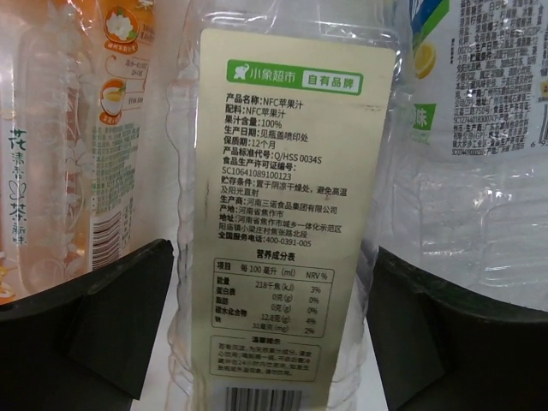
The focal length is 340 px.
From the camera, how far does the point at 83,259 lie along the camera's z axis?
0.135 meters

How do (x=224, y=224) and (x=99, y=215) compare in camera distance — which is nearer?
(x=224, y=224)

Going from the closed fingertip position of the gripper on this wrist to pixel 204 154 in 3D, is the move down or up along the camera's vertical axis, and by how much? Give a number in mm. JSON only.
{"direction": "up", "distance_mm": 31}

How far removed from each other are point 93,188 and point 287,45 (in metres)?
0.094

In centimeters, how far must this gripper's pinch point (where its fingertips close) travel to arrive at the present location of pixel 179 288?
7.2

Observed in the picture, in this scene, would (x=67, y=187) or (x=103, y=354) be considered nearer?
(x=103, y=354)

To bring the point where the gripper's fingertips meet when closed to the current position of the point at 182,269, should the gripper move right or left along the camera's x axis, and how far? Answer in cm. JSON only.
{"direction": "left", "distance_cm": 4.7}

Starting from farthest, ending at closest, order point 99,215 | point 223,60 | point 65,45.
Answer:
point 99,215
point 65,45
point 223,60

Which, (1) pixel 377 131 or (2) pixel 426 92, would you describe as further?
(2) pixel 426 92

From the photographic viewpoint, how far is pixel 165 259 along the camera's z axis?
144 mm

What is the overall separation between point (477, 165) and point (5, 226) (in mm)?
167

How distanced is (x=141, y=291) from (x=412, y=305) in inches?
3.50

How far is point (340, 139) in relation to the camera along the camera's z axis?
8.5cm

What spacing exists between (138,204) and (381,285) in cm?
13.1

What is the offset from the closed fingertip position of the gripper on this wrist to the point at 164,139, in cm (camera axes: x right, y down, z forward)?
(-5.0, -5.2, 1.9)

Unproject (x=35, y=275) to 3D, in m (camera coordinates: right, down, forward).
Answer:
(-0.094, 0.025, 0.129)

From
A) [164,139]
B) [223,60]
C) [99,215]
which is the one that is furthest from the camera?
[164,139]

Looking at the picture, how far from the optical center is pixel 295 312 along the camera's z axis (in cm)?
10.0

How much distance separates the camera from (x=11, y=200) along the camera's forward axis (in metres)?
0.120

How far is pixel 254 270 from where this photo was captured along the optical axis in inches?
3.78

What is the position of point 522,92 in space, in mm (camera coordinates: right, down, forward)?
(73, -35, 98)

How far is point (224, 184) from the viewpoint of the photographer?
89mm

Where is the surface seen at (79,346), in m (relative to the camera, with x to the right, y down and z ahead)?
(-0.048, 0.033, 0.080)

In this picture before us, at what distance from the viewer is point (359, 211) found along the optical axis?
90 mm

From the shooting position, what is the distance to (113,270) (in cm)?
10.6

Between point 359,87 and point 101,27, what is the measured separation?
9.2 centimetres
